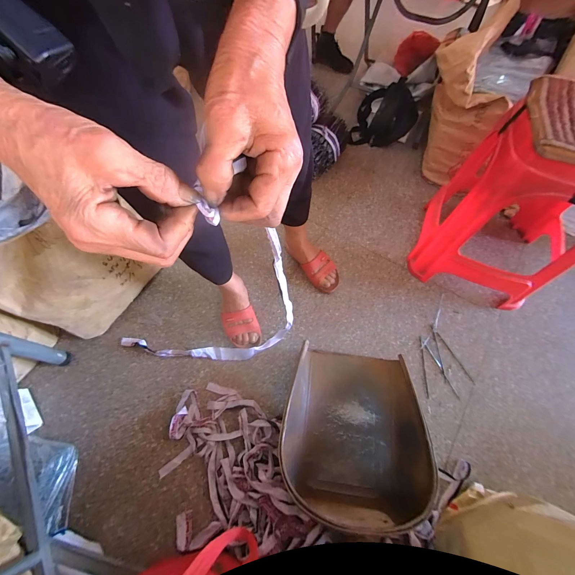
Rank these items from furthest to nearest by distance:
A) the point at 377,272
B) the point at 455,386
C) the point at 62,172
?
the point at 377,272
the point at 455,386
the point at 62,172

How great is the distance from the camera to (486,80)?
2.597 feet

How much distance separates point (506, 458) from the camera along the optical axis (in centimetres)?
69.3

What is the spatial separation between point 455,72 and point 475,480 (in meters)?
1.078

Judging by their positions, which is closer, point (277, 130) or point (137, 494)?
point (277, 130)

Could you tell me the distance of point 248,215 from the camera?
20.1 centimetres

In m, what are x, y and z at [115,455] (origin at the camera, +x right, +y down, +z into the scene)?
(-0.441, 0.431, 0.692)

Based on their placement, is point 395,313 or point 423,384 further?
point 395,313

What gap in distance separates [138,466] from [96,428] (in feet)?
0.513

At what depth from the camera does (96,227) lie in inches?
6.22

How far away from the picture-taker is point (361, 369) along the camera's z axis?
77.1 centimetres

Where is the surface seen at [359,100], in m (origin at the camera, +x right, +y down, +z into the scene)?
(0.335, -0.876, 1.265)

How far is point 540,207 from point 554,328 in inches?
15.10

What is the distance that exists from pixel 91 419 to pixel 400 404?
825mm

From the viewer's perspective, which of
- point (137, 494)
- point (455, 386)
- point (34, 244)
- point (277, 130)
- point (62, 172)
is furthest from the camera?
point (455, 386)

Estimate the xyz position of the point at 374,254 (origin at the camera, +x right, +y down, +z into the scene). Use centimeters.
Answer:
(29.9, -11.5, 93.1)

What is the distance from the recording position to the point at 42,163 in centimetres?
14.8

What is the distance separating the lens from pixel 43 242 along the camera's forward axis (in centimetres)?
59.6

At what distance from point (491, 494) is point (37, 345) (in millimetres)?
1181

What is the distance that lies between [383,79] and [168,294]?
4.207ft

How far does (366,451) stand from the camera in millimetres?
685

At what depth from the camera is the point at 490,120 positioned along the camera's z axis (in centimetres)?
80.0

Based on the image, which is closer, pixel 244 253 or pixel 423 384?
pixel 423 384
